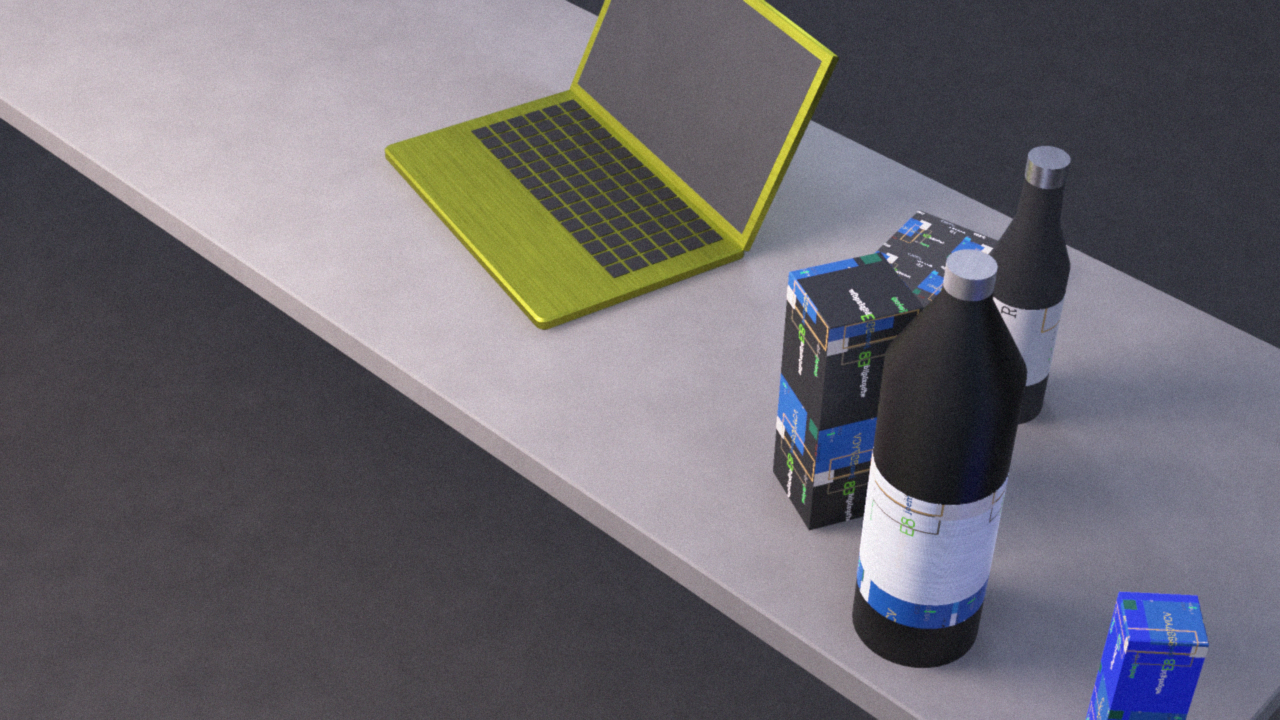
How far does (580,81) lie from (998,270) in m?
0.56

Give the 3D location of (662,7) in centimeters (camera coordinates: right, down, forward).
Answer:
(2.1, -32.3, 170.7)

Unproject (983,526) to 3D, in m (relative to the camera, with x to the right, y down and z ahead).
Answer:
(0.220, 0.107, 1.193)

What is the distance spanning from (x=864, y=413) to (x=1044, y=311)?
0.18 m

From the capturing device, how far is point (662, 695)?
2.09 metres

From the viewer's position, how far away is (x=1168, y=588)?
1328mm

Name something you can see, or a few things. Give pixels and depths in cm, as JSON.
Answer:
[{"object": "box", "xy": [835, 382], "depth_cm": 127.9}, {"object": "laptop", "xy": [629, 156], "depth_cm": 172.1}]

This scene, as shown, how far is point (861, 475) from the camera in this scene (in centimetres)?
134.9

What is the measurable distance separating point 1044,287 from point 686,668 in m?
0.89

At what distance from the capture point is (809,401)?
1309 millimetres

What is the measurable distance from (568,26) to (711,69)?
319 mm

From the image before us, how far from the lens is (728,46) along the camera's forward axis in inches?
64.40

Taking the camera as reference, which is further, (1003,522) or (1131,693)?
(1003,522)

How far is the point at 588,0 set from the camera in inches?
130.07

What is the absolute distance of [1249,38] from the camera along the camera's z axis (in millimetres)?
3233

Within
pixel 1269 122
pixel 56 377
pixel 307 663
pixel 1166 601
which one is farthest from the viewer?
pixel 1269 122

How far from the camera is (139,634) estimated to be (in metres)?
2.15
